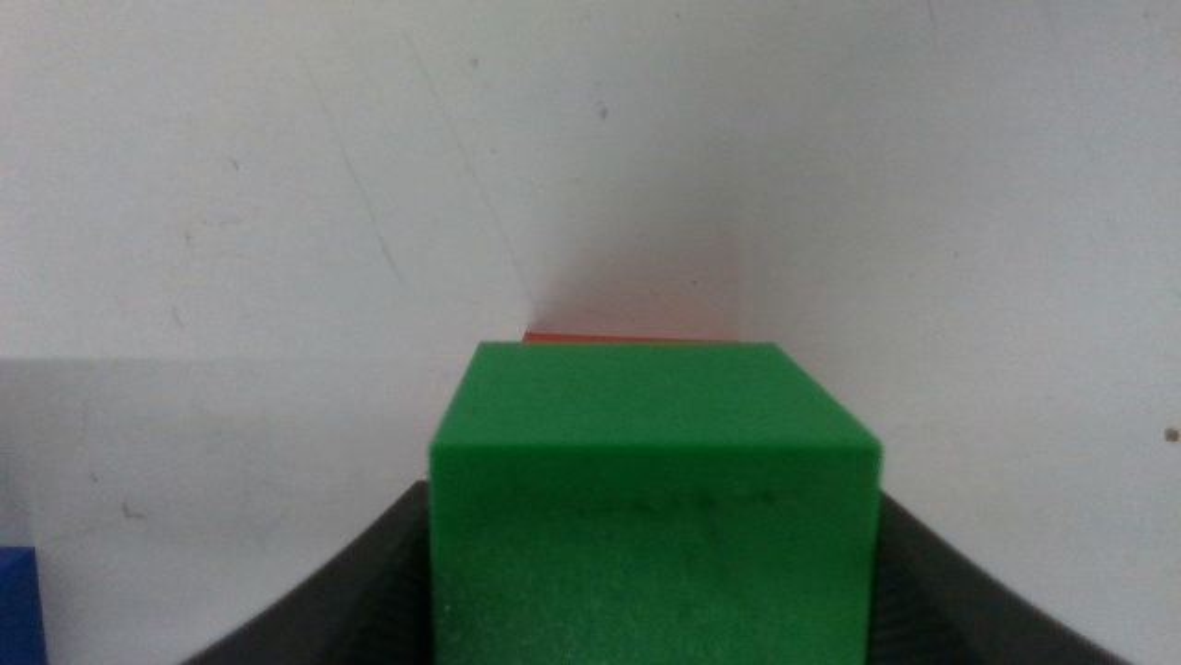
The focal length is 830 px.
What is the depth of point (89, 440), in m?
0.20
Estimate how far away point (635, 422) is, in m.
0.10
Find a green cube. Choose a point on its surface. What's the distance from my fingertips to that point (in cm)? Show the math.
Where the fingertips would meet: at (637, 553), depth ≈ 11.9 cm
Green cube: at (654, 470), depth ≈ 9.4 cm
Forward = object depth − fingertip depth = 9.4 − 11.9 = -2.5 cm
Right of the fingertips ≈ 0.1 cm
Down from the fingertips ≈ -1.6 cm
Total distance = √(forward² + right² + down²) = √((-2.5)² + 0.1² + (-1.6)²) = 3.0 cm
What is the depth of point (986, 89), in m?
0.18
